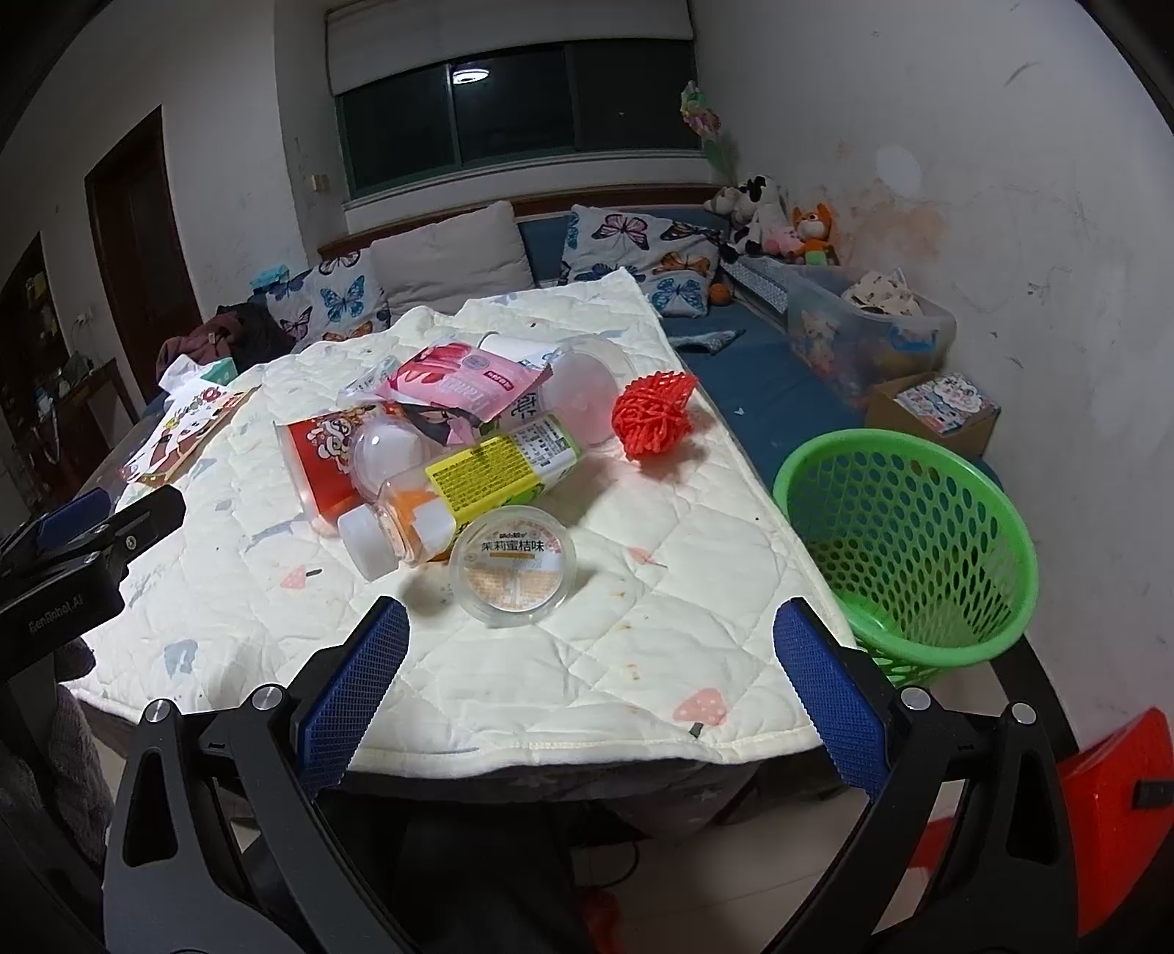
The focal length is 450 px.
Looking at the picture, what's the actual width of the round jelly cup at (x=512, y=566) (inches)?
2.8

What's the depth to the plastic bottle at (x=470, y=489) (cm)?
24.4

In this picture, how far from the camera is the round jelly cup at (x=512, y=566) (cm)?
24.3

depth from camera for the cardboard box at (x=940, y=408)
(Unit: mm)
751

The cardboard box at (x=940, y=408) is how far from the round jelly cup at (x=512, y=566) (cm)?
96.1

